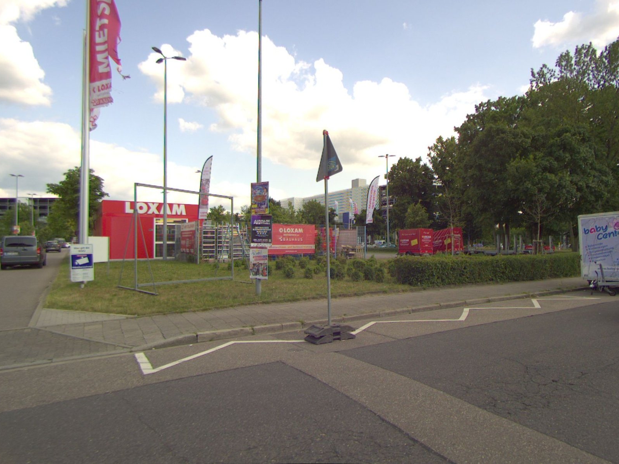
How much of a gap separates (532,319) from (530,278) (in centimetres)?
839

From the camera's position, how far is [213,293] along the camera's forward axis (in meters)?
9.80

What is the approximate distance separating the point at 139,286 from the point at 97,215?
16.6 meters

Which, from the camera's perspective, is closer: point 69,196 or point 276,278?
point 276,278

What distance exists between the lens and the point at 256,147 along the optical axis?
10521 millimetres

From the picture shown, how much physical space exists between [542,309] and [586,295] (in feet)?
10.7

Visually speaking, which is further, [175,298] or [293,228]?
[293,228]

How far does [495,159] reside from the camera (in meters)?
30.8

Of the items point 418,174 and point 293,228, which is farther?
point 418,174

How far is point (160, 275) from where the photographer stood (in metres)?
14.2

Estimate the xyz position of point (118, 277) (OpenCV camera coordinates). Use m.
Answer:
(-6.66, 1.55, 13.50)

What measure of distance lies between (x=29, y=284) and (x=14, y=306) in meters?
5.32

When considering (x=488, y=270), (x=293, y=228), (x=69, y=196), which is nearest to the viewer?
(x=488, y=270)

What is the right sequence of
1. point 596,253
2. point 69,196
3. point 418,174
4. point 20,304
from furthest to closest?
1. point 418,174
2. point 69,196
3. point 596,253
4. point 20,304

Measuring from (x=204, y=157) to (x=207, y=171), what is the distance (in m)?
0.74

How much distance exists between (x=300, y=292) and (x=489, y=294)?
539 centimetres

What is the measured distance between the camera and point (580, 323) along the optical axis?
675 cm

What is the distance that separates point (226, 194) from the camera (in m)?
14.0

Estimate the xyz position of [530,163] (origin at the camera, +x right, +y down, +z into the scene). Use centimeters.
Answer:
(1669, -497, 2837)

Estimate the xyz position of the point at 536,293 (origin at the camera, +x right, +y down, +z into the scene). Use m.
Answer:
(6.80, 1.78, 11.25)

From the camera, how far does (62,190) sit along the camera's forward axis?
27.7 m

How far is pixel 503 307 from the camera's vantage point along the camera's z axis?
28.3 feet

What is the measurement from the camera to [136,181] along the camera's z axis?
441 inches
